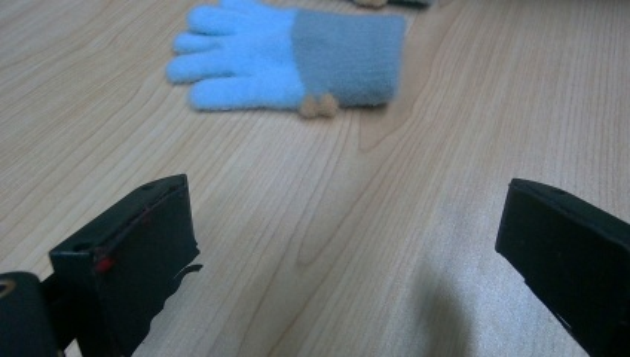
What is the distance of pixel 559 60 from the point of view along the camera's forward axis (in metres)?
0.173

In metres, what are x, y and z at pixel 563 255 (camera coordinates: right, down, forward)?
(0.053, 0.016, 0.068)

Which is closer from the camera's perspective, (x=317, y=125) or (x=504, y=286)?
(x=504, y=286)

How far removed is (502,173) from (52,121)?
0.731 ft

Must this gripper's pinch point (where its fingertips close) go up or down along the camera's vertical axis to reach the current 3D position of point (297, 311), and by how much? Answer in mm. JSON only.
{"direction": "down", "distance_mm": 38}

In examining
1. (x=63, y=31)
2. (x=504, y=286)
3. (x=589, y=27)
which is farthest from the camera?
(x=63, y=31)

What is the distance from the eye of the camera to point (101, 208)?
0.138 metres

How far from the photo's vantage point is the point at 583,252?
64 millimetres

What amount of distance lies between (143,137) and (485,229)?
15.9 cm

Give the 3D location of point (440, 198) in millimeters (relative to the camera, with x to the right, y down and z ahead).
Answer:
(51, 8, 131)

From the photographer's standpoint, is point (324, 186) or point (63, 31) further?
point (63, 31)

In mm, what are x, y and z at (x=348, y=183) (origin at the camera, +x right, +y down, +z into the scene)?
(14, 2, 138)

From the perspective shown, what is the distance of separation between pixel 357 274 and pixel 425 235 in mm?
31

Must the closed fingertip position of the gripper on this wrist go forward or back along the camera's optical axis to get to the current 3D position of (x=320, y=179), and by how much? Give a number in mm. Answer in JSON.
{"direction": "forward", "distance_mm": 26}

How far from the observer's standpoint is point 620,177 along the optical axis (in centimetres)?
13.2

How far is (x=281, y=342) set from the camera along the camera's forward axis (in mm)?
106

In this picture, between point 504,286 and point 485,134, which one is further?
point 485,134

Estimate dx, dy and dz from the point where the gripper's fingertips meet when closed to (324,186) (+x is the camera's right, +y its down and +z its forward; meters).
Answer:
(-0.006, -0.004, 0.024)

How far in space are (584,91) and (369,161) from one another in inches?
4.60

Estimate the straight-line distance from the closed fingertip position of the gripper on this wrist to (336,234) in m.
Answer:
0.019

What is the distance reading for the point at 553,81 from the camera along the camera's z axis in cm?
16.5

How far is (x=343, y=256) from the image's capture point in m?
0.121

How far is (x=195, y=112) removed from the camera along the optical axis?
167 mm

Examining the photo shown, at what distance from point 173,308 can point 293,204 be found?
0.058m

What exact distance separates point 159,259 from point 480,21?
0.708ft

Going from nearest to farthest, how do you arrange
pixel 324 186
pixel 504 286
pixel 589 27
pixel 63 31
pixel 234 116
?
pixel 504 286, pixel 324 186, pixel 234 116, pixel 589 27, pixel 63 31

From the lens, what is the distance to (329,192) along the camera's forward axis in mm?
136
